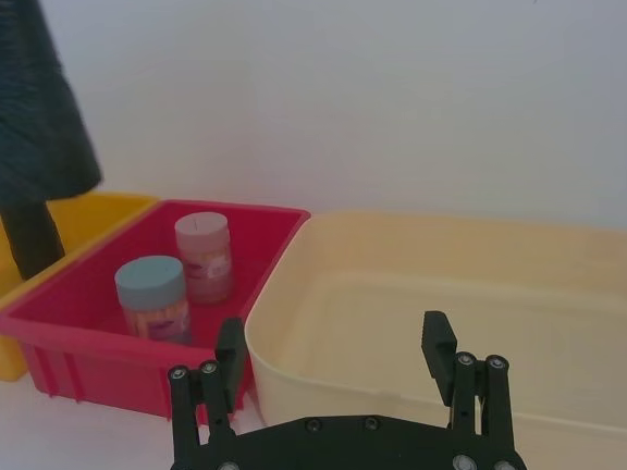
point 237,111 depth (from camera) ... 527 mm
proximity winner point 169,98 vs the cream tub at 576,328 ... The cream tub at 576,328
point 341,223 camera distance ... 456 mm
